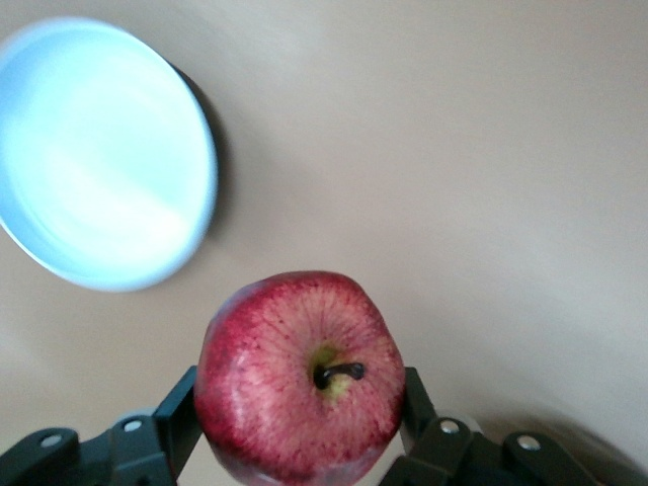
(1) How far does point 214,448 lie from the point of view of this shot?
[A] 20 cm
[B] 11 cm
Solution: B
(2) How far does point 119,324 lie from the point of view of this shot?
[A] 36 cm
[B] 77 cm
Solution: A
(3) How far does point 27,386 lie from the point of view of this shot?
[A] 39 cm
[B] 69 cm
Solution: A
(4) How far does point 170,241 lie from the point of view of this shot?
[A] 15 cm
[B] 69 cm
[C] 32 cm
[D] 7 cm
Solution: C
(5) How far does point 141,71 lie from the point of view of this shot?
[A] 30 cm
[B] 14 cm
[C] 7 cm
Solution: A
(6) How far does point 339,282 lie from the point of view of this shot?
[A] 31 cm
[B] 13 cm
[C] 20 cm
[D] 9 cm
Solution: B
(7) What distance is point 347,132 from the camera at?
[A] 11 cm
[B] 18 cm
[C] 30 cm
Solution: C
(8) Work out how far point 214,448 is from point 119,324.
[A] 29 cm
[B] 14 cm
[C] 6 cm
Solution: A
